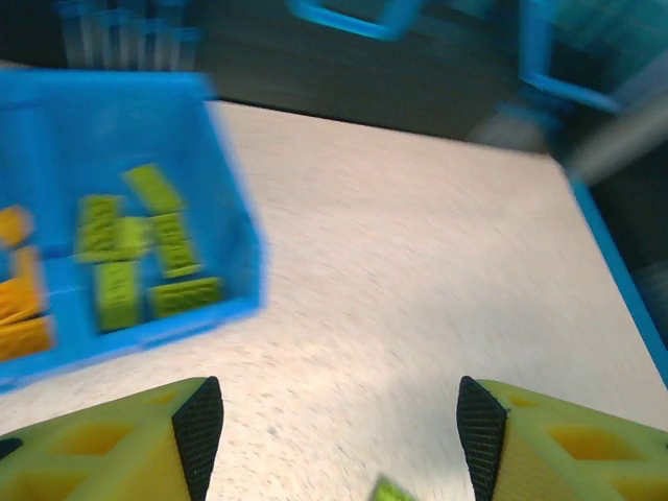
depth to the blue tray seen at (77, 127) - 39 centimetres.
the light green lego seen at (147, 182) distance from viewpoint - 44 centimetres.
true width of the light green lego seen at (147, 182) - 3 centimetres.
